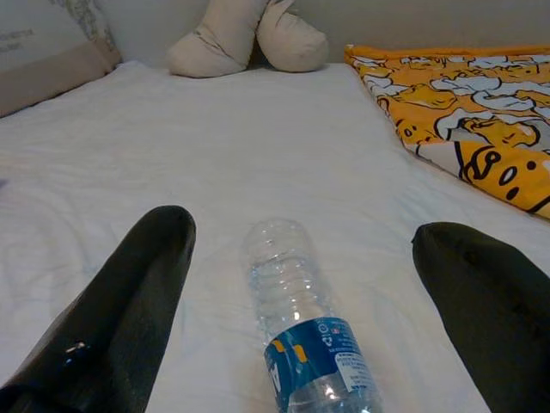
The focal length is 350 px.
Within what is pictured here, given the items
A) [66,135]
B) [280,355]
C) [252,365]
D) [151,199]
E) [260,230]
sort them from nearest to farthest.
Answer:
[280,355] < [252,365] < [260,230] < [151,199] < [66,135]

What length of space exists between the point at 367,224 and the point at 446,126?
29.7 cm

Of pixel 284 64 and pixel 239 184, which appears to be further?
pixel 284 64

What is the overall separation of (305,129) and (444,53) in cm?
66.8

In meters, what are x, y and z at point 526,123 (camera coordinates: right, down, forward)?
(0.410, -0.131, 0.567)

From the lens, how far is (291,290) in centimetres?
27.7

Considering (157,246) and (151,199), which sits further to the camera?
(151,199)

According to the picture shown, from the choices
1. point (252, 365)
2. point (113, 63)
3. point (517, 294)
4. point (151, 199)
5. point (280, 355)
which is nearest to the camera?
point (517, 294)

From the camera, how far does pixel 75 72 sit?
3.056ft

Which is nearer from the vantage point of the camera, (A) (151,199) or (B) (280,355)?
(B) (280,355)

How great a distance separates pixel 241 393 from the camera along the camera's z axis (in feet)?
0.751

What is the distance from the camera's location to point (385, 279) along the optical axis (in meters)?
0.310

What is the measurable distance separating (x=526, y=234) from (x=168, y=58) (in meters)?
0.946

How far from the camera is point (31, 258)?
348 millimetres

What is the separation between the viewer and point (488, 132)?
54.0cm

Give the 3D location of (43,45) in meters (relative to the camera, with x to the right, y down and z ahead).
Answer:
(-0.557, -0.383, 0.841)

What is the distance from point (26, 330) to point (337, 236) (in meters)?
0.284

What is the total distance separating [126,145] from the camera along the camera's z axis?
0.590 m

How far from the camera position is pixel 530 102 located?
0.661m

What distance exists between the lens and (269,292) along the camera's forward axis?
11.29 inches

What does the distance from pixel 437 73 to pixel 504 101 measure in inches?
9.19

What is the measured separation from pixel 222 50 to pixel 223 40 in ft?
0.081

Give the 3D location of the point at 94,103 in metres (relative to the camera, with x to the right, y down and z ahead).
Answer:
(-0.417, -0.232, 0.809)
